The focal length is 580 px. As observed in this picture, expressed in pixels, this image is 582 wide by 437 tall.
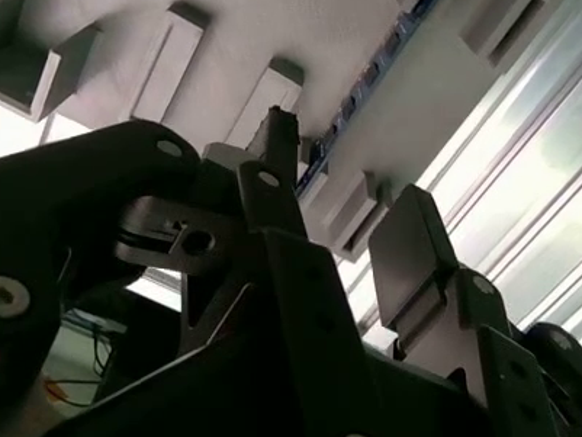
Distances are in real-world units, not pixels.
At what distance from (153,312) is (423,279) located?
46.28 inches

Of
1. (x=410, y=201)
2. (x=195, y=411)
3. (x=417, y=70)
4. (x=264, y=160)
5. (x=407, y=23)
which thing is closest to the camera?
(x=195, y=411)

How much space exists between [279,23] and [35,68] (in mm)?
109

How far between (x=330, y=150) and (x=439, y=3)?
0.251 feet

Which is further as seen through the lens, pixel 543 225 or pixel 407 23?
pixel 543 225

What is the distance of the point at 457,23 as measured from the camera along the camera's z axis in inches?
9.40

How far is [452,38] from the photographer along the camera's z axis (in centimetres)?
24.2

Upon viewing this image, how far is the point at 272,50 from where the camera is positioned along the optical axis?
0.250 m

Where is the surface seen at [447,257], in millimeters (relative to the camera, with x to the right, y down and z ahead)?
(35, 9, 128)

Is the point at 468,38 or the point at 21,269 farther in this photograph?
the point at 468,38

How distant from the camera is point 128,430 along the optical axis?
0.062 meters

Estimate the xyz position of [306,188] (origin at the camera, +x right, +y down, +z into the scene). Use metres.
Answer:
(0.007, -0.014, 0.259)

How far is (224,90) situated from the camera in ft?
0.855

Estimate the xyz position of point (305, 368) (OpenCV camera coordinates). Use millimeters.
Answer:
(2, 19, 72)

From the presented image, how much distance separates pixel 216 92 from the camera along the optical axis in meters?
0.261

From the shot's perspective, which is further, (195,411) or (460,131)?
(460,131)

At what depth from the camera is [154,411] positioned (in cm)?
6.5

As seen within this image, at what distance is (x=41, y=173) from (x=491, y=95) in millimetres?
222

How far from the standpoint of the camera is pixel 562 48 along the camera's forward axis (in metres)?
0.246

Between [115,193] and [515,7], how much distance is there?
0.595ft

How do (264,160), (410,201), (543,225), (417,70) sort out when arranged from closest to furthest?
1. (264,160)
2. (410,201)
3. (417,70)
4. (543,225)

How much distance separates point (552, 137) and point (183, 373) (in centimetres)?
24.6

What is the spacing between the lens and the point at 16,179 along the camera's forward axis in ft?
0.272
